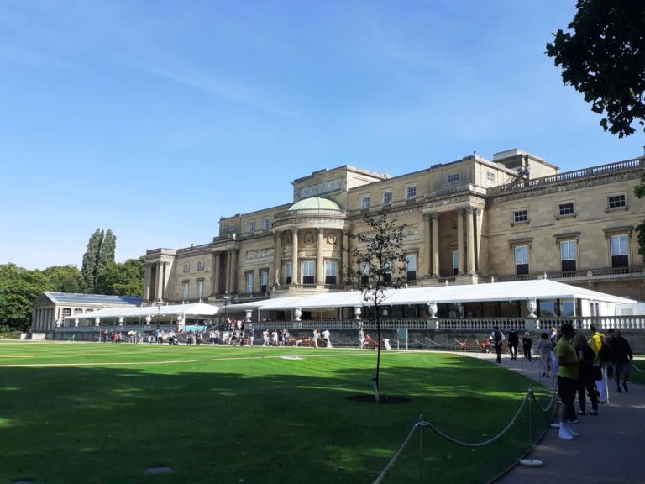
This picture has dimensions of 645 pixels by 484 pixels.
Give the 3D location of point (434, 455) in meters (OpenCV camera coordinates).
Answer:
(1.70, 3.25, 9.27)

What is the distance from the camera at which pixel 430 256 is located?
5762cm

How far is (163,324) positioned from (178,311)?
1189 centimetres

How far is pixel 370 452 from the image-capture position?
9.40m

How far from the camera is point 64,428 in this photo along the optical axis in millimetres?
10430

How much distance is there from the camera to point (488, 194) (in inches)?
2205

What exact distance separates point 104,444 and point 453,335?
109 feet

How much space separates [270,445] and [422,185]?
177 ft

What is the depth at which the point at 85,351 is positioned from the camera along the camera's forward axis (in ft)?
113

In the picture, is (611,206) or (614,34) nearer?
(614,34)

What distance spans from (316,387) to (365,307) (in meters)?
39.1

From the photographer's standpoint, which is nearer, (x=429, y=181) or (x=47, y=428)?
(x=47, y=428)

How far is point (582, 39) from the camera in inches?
543

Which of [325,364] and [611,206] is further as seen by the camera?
[611,206]

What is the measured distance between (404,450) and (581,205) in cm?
4489

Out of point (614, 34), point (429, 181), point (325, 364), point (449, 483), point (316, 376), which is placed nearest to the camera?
point (449, 483)

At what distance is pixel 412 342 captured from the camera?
42656 mm

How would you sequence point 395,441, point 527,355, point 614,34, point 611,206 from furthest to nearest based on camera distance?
point 611,206
point 527,355
point 614,34
point 395,441

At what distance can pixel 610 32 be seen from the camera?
13508 millimetres

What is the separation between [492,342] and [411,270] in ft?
77.7

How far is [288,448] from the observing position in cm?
949

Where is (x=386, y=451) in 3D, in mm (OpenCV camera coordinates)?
(1001, 3264, 9492)

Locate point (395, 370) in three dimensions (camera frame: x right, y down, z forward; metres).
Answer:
(2.82, 4.92, 23.41)
